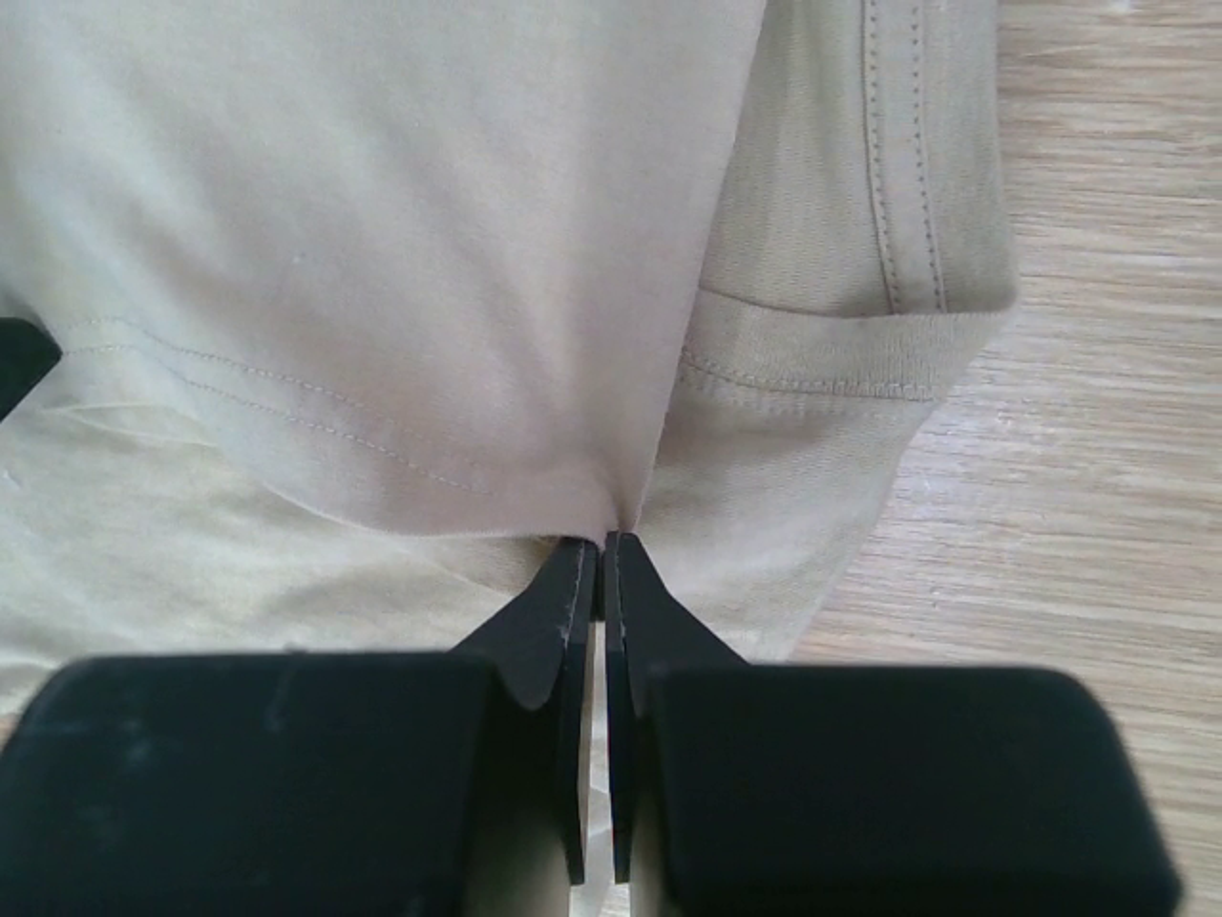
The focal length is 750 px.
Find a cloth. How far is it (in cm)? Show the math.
Position in the image: (388, 276)
Endpoints: (65, 356), (970, 356)
Size in the image = 970 − 65 = 905 px
True size ≈ 20.8 cm
Distance from the camera = focal length × true size / size in the image = 750 × 20.8 / 905 = 17.2 cm
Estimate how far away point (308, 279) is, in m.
0.16
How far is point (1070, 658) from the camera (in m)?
0.18
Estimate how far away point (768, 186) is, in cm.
15.2
